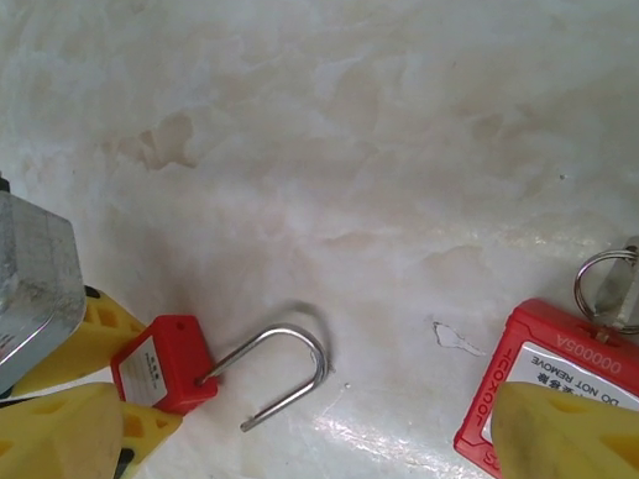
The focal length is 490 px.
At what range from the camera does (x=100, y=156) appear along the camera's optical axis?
268 mm

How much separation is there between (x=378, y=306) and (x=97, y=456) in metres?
0.11

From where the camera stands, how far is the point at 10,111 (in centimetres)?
33.1

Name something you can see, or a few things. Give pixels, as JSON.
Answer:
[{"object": "keyed lock", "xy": [564, 385]}, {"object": "key ring", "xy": [622, 289]}]

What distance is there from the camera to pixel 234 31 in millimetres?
209

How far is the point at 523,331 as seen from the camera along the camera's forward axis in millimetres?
126

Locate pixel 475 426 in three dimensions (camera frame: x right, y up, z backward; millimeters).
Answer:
(42, -51, -134)

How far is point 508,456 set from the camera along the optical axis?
91 millimetres

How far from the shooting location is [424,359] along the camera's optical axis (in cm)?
16.3

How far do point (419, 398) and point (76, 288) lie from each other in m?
0.11

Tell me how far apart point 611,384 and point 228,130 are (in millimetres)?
167

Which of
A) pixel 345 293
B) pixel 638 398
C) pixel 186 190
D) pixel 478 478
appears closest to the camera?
pixel 638 398

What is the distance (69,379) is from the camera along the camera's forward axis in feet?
0.72

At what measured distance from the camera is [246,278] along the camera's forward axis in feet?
0.68

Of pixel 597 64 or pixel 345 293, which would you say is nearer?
pixel 597 64

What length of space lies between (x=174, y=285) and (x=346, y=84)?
125 millimetres

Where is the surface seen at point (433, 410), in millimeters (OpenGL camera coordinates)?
(37, -56, -161)

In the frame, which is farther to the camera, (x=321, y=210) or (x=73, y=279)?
(x=321, y=210)
